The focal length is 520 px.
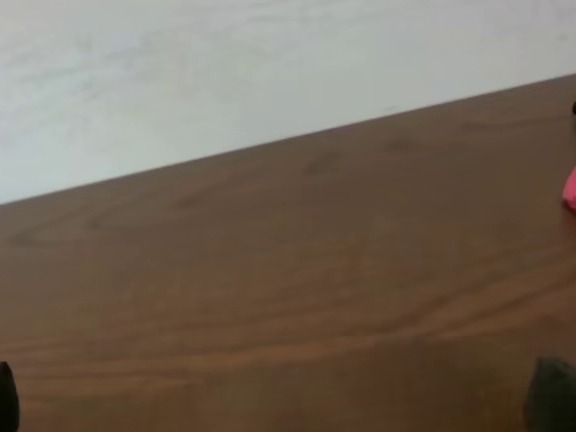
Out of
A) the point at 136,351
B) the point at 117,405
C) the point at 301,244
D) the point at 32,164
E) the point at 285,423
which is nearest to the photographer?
the point at 285,423

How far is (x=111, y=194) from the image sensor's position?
0.602m

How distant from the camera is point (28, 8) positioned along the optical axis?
0.518 meters

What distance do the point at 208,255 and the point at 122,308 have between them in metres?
0.084

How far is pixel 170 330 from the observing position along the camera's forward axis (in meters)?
0.380

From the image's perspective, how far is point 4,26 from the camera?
0.527m

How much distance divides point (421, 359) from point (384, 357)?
21 millimetres

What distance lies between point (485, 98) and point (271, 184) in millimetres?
262

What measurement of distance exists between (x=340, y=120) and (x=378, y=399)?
37.1 centimetres

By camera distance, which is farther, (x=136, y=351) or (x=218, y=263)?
(x=218, y=263)

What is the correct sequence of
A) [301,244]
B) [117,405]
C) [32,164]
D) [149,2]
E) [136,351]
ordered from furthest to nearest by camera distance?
[32,164] > [149,2] > [301,244] > [136,351] > [117,405]

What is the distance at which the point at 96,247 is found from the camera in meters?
0.508

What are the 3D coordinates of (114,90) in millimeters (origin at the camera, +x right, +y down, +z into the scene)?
(-192, -139, 565)

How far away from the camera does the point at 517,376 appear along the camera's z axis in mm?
282

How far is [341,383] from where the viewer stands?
30.5 centimetres

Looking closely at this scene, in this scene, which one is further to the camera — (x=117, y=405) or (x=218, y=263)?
(x=218, y=263)

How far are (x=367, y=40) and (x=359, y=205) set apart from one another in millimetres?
199

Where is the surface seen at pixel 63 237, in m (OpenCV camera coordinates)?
(-0.239, 0.023, 0.541)

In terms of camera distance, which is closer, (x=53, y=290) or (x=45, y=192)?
(x=53, y=290)

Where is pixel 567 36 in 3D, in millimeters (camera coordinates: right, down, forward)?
(297, -192, 560)

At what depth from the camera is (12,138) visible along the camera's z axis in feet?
1.936

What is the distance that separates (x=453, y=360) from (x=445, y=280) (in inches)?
2.77

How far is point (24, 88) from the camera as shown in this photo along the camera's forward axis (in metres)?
0.561
